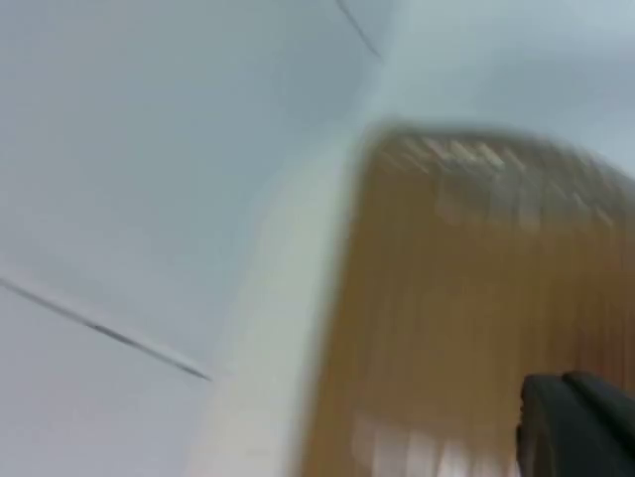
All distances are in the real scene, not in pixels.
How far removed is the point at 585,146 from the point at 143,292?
0.38m

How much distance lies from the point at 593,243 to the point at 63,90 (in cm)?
39.5

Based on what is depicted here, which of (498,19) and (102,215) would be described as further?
(498,19)

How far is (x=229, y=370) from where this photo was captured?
58.7 centimetres

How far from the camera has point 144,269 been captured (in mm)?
505

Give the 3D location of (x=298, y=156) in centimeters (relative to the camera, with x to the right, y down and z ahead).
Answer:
(-2.3, -9.4, 61.5)

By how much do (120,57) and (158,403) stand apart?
289 millimetres

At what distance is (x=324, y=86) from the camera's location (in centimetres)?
63.1

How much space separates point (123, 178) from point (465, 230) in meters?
0.28

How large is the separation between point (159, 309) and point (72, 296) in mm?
77

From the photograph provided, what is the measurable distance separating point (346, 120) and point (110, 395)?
36.5cm

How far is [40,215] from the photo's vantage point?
438 mm

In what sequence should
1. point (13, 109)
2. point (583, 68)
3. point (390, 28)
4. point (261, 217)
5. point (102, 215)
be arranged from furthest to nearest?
point (390, 28)
point (261, 217)
point (583, 68)
point (102, 215)
point (13, 109)

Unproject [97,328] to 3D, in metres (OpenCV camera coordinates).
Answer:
(-0.177, 0.062, 0.484)

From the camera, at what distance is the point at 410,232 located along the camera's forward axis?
1.789ft

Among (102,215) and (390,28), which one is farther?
(390,28)

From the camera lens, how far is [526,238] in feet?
1.55

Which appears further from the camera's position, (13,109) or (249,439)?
(249,439)

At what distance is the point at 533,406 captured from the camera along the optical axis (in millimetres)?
127

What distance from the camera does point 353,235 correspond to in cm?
58.9

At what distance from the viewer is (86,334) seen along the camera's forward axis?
476 mm

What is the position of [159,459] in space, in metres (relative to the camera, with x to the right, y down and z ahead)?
(-0.143, 0.185, 0.542)

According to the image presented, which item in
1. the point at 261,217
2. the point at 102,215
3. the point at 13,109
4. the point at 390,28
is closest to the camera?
the point at 13,109
